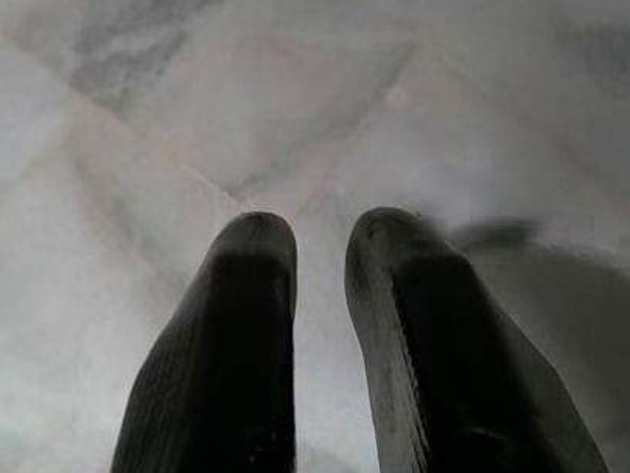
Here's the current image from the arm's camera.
Euclidean the point at (x=84, y=257)–the point at (x=329, y=112) (cm) = 30.6
measured depth of the point at (x=199, y=69) (cm) = 66.1
line length the point at (x=241, y=196) to the point at (x=125, y=184) (cm) = 12.9
nearer of the point at (x=361, y=231) and the point at (x=125, y=184) = point at (x=361, y=231)
the point at (x=434, y=209) distance to camera (cm) = 65.0
